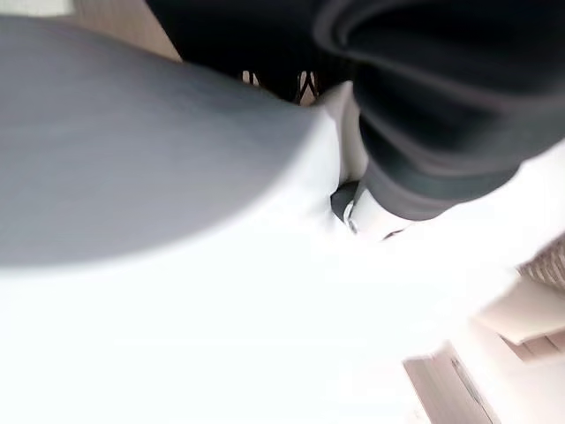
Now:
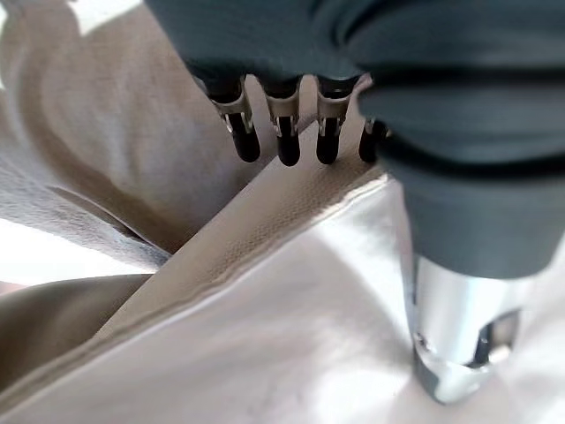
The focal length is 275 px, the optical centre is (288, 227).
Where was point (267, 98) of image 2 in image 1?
moved
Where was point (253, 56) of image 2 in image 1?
moved
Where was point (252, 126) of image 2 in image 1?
moved
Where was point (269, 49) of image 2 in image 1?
moved
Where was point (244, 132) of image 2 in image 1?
moved
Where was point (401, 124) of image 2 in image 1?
on the gripper
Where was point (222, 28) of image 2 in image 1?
moved
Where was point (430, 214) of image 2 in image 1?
on the gripper
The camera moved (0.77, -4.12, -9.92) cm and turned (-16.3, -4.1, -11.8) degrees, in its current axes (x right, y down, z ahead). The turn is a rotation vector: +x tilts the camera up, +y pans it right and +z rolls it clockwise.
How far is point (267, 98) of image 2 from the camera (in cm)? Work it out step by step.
In image 1: it moved, so can't triangulate
Estimated depth ≈ 11.8 cm
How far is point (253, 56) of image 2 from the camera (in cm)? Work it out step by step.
In image 1: it moved, so can't triangulate
Estimated depth ≈ 7.8 cm
